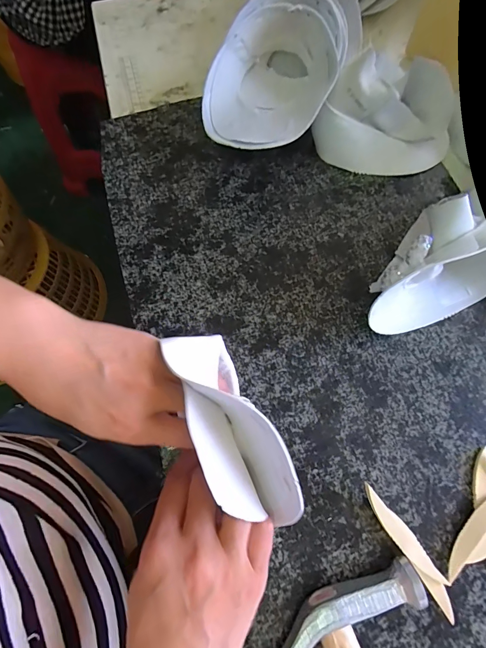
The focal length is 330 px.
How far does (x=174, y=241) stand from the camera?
0.350 metres

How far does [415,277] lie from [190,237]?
0.222 m

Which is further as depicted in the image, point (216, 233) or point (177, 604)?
point (216, 233)

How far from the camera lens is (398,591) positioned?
0.226 m

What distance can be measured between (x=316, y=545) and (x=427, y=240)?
250mm

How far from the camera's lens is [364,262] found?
0.342 m

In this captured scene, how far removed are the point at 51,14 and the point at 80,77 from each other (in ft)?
0.897

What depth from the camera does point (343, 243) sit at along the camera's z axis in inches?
13.73

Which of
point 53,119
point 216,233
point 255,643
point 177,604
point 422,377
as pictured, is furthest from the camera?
point 53,119

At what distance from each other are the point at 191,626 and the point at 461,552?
0.203m

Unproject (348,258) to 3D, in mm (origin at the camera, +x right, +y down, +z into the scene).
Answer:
(109, -68, 343)

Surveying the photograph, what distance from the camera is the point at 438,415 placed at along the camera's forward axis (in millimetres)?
289

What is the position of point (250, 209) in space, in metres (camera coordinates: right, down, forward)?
(0.008, -0.126, 0.363)

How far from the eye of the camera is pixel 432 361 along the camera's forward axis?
0.306 metres

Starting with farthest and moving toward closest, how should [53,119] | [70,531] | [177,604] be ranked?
[53,119] → [70,531] → [177,604]

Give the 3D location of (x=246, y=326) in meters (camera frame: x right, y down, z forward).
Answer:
(0.004, 0.002, 0.318)

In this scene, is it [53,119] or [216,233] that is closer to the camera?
[216,233]

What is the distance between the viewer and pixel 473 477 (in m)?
0.270

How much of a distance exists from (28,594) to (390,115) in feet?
1.652

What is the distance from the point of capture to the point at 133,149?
1.280ft

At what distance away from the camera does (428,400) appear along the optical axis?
0.293m

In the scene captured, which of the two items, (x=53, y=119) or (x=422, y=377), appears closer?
(x=422, y=377)

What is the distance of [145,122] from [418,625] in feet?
1.809
